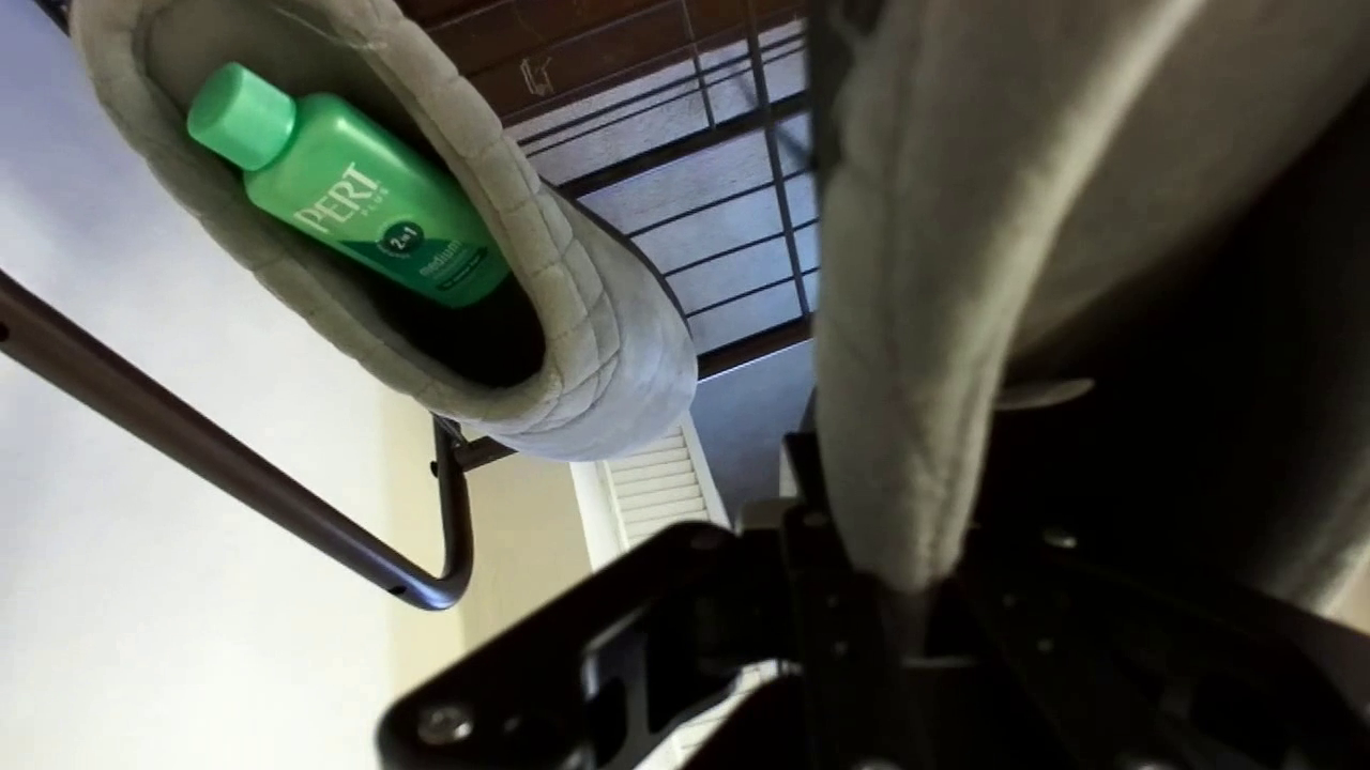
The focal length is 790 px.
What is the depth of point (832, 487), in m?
0.120
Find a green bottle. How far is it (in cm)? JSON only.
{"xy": [370, 199], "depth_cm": 22.4}
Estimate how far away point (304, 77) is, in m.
0.209
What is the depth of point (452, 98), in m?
0.217
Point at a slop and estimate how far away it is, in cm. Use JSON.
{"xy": [909, 268], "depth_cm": 9.7}
